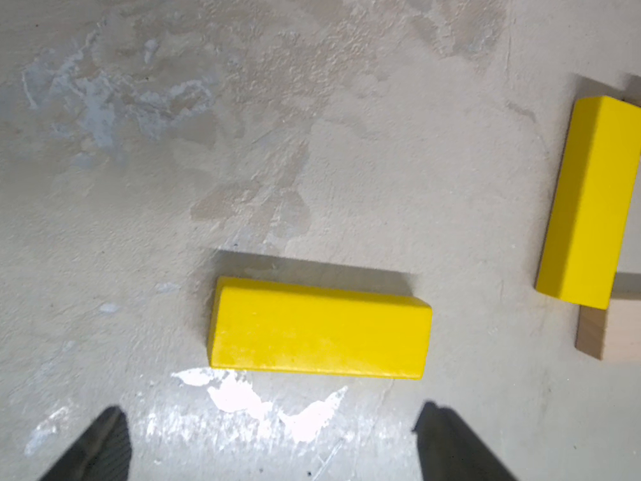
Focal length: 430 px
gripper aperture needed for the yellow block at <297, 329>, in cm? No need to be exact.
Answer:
3
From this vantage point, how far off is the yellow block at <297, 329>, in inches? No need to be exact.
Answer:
7
